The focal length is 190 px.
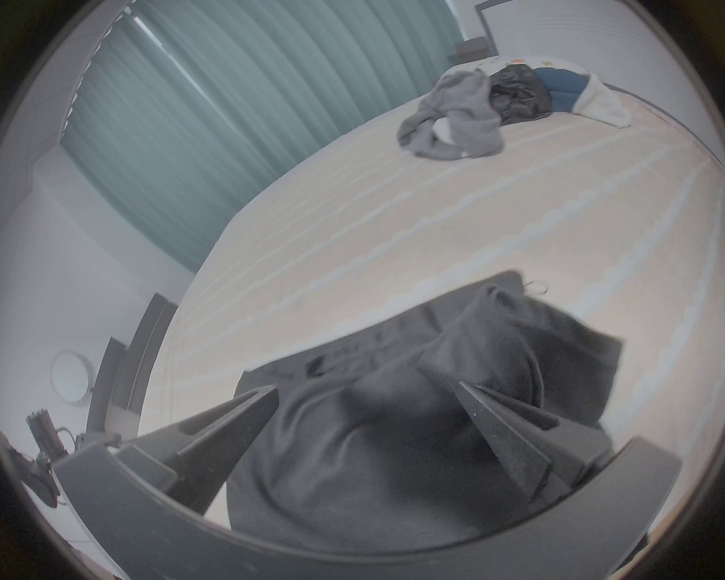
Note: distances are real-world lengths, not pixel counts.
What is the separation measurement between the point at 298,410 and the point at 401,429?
3.16 inches

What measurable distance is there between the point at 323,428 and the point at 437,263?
162 mm

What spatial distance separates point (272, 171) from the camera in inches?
50.61

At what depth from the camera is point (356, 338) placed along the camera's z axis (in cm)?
16.0

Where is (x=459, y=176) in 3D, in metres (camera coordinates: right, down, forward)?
(0.129, -0.152, 0.221)

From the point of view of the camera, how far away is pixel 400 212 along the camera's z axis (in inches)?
9.26

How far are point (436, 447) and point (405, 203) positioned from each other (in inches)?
10.02

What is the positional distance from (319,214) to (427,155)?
22.2cm

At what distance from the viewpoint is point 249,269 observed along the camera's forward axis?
1.292 feet

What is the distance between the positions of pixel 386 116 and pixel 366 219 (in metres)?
0.86

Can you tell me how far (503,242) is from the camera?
0.14 metres

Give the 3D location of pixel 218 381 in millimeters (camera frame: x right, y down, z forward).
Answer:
(-219, 138, 240)

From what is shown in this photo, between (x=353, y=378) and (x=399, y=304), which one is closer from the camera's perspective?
(x=353, y=378)

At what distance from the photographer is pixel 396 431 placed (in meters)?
0.10

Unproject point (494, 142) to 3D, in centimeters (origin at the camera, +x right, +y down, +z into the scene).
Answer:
(18.5, -20.8, 19.9)

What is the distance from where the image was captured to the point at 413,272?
0.580ft

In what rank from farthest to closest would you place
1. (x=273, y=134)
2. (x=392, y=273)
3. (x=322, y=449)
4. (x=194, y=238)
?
(x=194, y=238), (x=273, y=134), (x=392, y=273), (x=322, y=449)

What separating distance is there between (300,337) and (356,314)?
2.75 inches

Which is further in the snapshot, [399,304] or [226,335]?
[226,335]

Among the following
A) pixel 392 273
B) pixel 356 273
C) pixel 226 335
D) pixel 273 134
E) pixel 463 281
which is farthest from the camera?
pixel 273 134

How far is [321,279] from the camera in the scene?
24.0 cm

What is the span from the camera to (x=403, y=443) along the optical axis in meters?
0.09

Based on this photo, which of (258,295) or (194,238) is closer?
(258,295)
